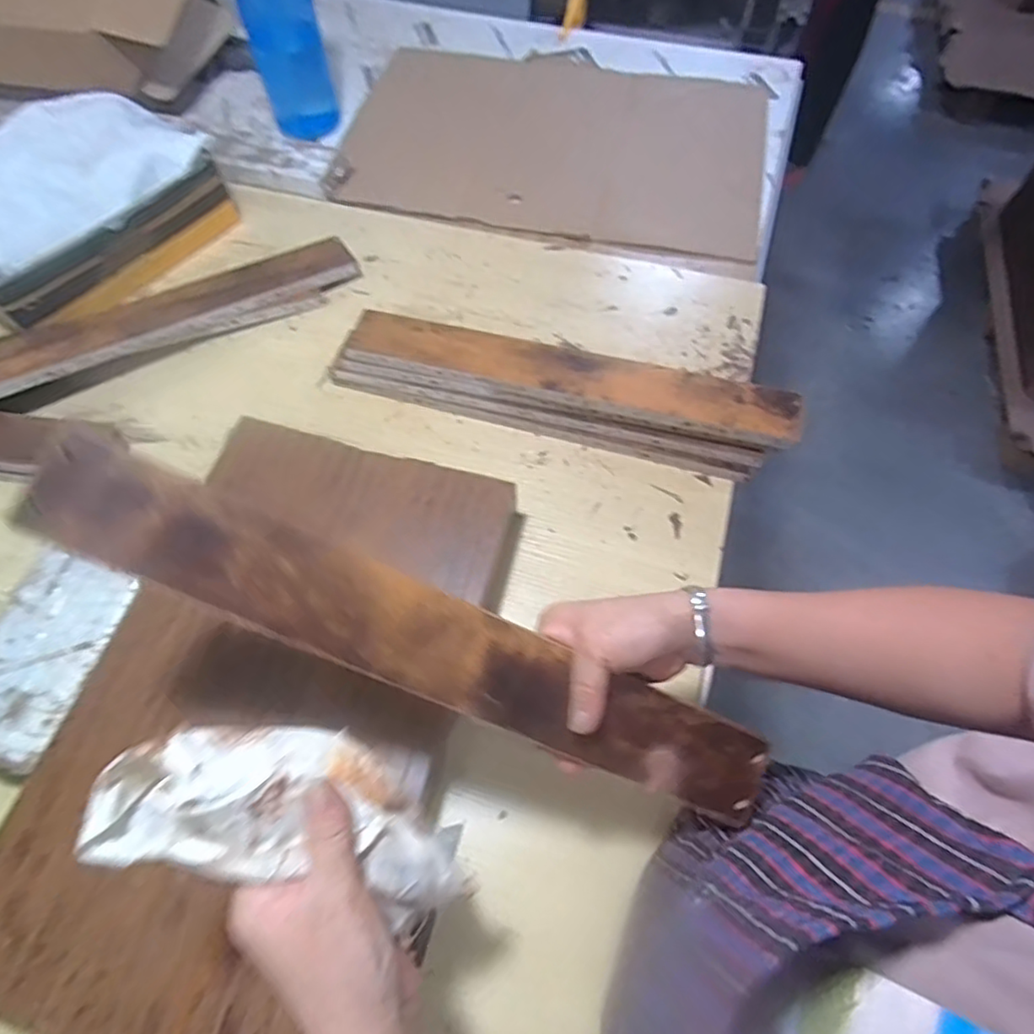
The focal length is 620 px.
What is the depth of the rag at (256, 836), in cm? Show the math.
Endpoints: (89, 793), (469, 884)
Real size ≈ 20.6 cm
Size in the image = √((469 − 89)² + (884 − 793)²) = 391 px
Depth = focal length × real size / size in the image = 620 × 20.6 / 391 = 32.7 cm
